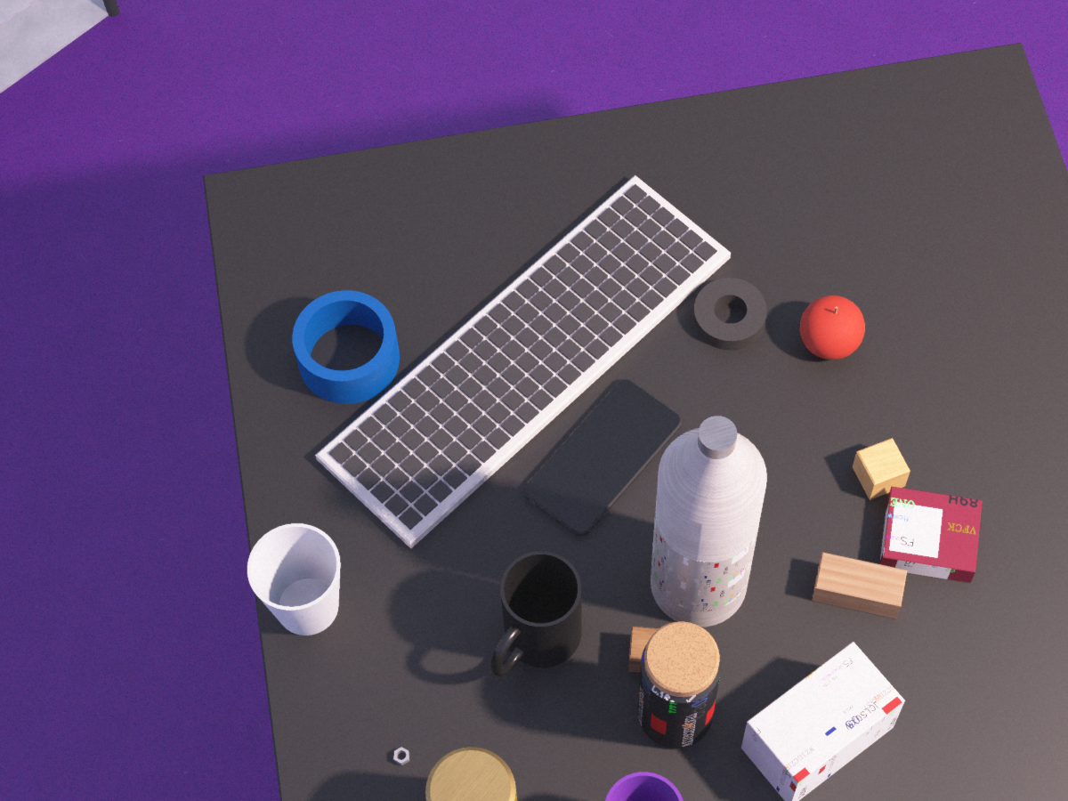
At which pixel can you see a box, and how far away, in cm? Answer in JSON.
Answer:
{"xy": [821, 724], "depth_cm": 170.8}

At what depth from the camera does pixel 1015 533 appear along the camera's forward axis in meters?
1.864

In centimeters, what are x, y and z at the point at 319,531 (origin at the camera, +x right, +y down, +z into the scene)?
(-18.8, 11.5, 177.8)

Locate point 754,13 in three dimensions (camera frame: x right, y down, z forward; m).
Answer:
(0.349, -0.613, 3.215)

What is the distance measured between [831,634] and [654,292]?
37.8cm

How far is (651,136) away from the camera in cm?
207.0

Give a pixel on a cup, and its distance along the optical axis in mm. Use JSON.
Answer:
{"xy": [297, 577], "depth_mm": 1852}

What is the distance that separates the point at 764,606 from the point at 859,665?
133mm

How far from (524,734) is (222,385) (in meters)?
1.272

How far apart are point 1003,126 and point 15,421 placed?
1.526 metres

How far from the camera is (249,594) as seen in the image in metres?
2.791

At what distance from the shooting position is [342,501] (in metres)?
1.895

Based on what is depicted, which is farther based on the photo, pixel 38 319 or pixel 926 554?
pixel 38 319

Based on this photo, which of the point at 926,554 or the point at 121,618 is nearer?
the point at 926,554

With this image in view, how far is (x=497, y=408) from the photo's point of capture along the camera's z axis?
6.287 feet

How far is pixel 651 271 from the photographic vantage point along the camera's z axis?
1979 millimetres

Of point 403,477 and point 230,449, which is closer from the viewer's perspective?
point 403,477

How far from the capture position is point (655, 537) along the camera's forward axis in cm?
173.7

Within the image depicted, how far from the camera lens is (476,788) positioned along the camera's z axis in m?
1.656
